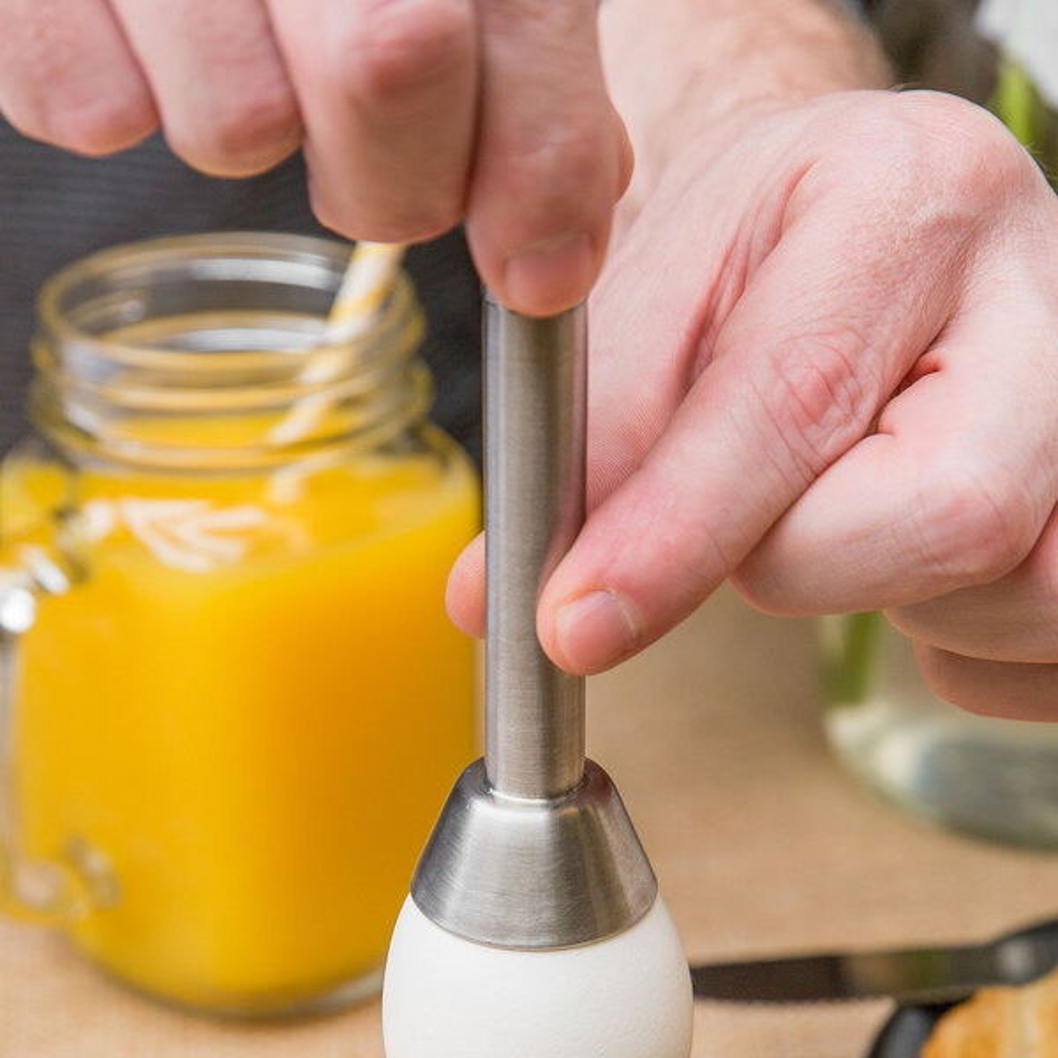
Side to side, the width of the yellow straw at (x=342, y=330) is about 6 mm.
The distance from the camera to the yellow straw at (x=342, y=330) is 483 mm.
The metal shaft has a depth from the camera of 320 mm.
